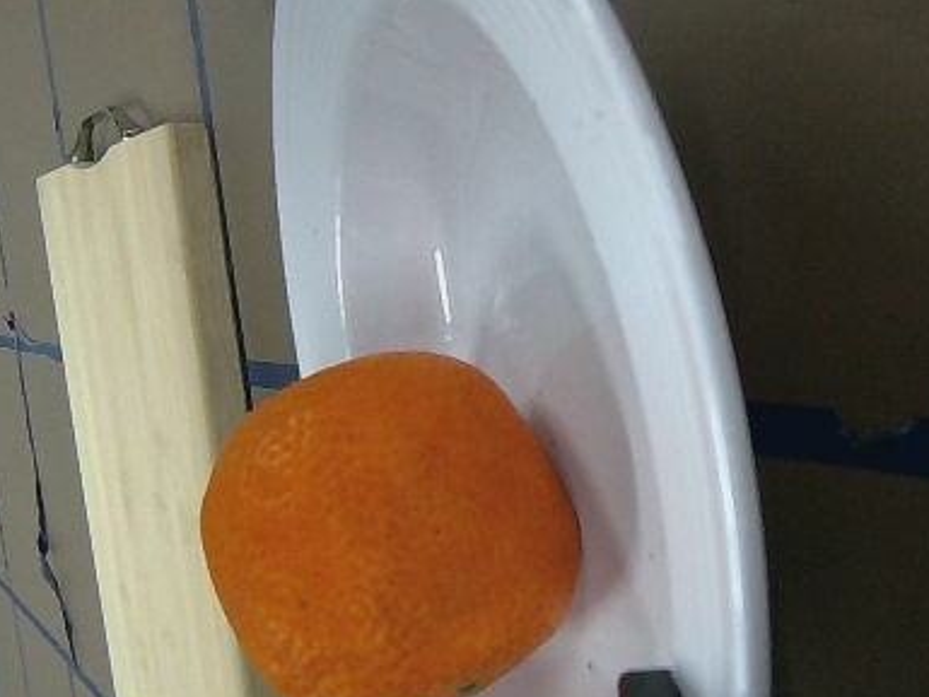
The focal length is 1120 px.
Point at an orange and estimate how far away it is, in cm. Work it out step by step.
Location: (394, 529)
Edges: (227, 617), (546, 458)
Span in the image = √((546 - 227)² + (617 - 458)²) = 356 px
True span ≈ 6.4 cm
Distance = focal length · true span / span in the image = 1120 · 6.4 / 356 = 20.1 cm
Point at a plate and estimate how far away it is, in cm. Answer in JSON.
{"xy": [483, 206], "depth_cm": 23.0}
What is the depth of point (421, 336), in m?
0.261
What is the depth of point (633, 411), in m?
0.200
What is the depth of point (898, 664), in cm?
18.1
